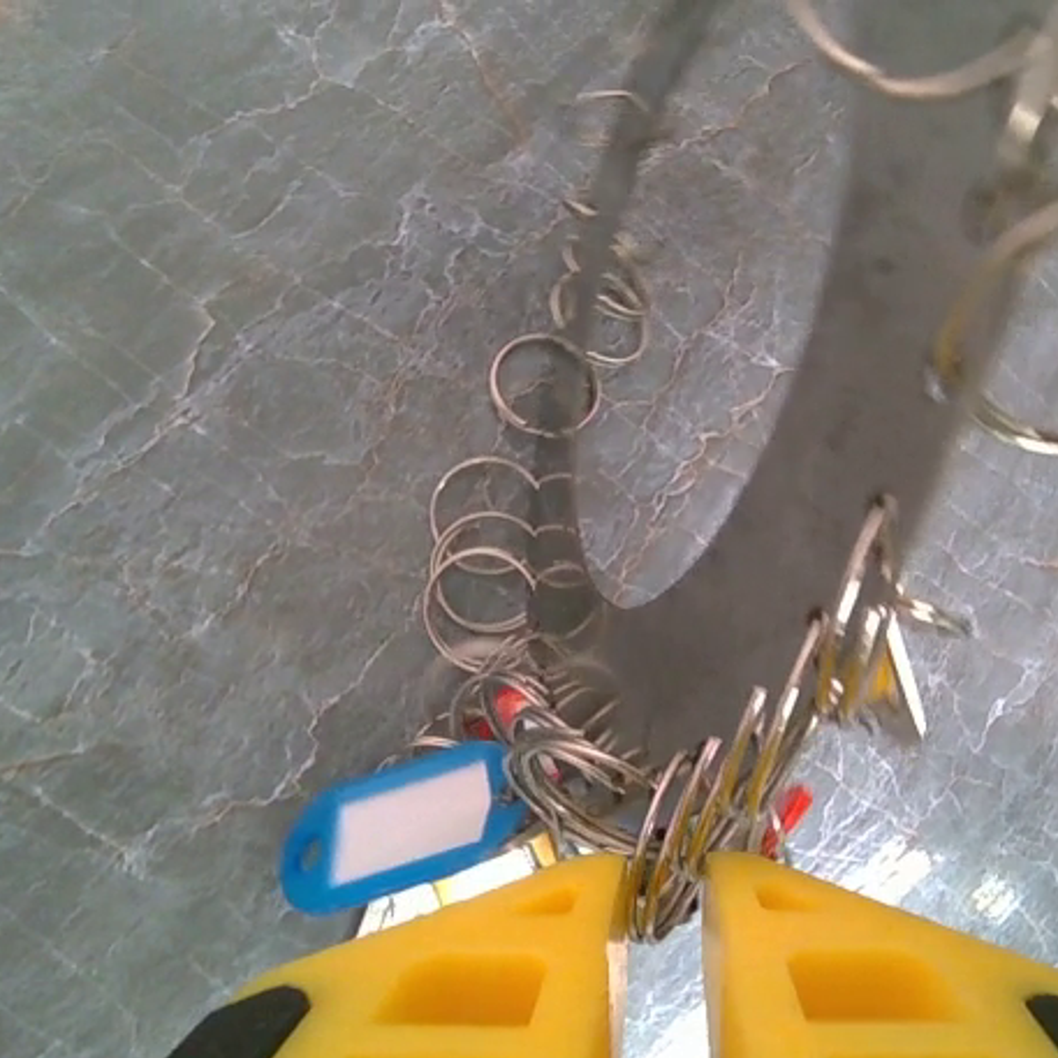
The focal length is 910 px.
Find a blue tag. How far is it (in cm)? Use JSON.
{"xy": [424, 820], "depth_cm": 15.0}
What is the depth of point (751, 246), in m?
0.213
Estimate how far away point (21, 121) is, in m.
0.168
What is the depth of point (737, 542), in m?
0.195
